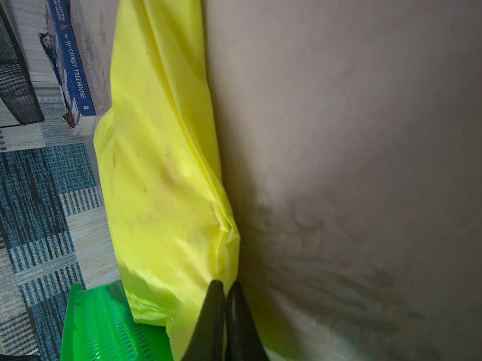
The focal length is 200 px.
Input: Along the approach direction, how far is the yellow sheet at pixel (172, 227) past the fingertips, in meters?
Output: 0.035 m
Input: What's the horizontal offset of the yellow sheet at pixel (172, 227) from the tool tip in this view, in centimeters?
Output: left 3.2 cm
